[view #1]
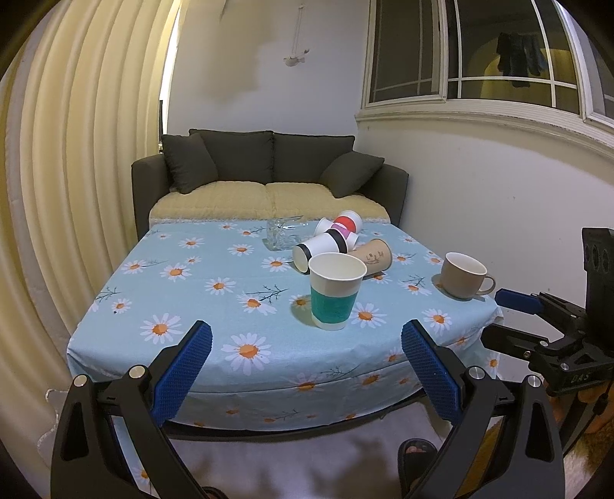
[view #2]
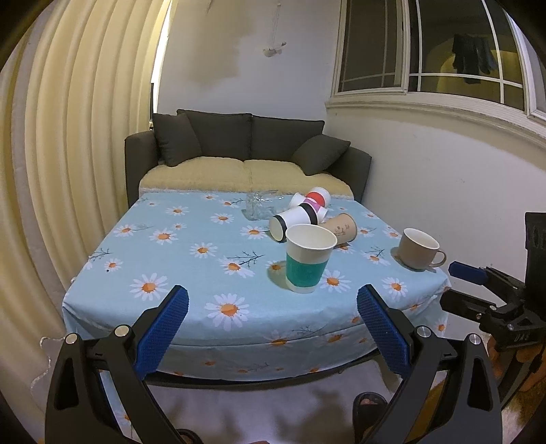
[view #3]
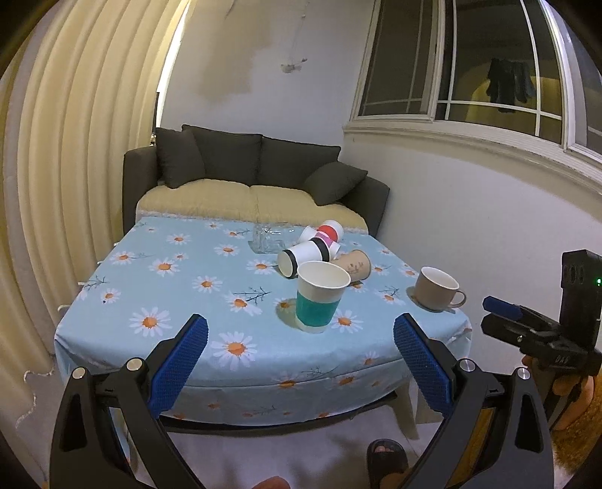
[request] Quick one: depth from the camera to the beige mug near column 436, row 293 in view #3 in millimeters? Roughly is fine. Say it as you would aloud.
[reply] four hundred nineteen millimetres
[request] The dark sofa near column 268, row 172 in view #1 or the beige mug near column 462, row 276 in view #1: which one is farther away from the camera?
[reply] the dark sofa
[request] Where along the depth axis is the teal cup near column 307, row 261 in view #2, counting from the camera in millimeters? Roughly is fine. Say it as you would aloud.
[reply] two hundred eighty-one millimetres
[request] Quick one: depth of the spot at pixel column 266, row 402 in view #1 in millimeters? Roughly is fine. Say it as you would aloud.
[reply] two hundred eighty-seven millimetres
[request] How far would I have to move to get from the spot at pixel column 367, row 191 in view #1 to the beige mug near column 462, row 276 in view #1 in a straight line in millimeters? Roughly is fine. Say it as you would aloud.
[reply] nine hundred sixty-five millimetres
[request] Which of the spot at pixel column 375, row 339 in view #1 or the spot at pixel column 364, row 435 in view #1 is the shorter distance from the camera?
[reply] the spot at pixel column 375, row 339 in view #1
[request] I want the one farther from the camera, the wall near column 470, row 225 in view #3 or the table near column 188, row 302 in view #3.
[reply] the wall
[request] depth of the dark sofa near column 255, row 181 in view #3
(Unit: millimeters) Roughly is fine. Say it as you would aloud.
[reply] one thousand four hundred twenty-three millimetres
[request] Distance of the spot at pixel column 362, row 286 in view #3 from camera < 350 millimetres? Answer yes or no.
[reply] no
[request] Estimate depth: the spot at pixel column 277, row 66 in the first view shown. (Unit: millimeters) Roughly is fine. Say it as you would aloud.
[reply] one thousand two hundred ten millimetres
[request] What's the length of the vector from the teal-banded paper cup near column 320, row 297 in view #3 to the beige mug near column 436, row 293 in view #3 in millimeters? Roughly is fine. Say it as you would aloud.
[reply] two hundred eighty-four millimetres
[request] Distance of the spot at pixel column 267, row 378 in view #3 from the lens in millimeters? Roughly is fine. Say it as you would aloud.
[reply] two hundred seventy-five millimetres
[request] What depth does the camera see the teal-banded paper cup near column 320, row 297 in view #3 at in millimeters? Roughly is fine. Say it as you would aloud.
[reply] two hundred ninety-five millimetres
